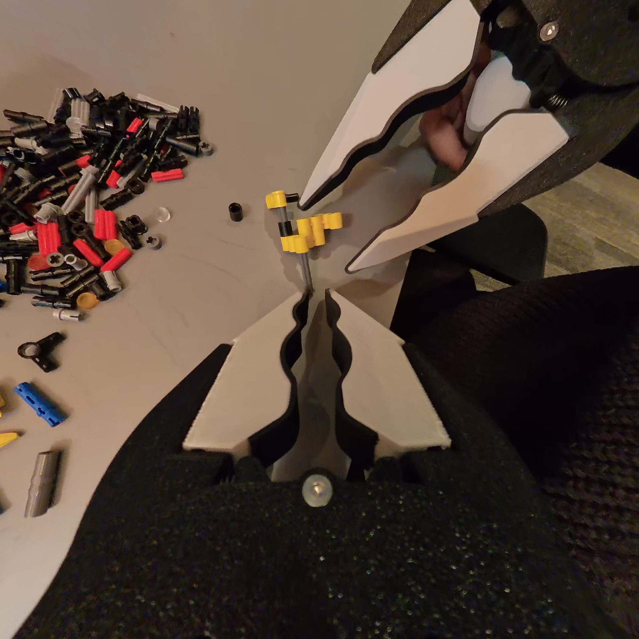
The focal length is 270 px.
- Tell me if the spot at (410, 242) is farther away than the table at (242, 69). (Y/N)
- N
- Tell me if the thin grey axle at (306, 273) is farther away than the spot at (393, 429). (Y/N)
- Y
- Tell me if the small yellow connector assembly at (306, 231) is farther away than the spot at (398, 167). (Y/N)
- N
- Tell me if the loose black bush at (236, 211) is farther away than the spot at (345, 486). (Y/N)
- Y
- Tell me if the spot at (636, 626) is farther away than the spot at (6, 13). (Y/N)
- N
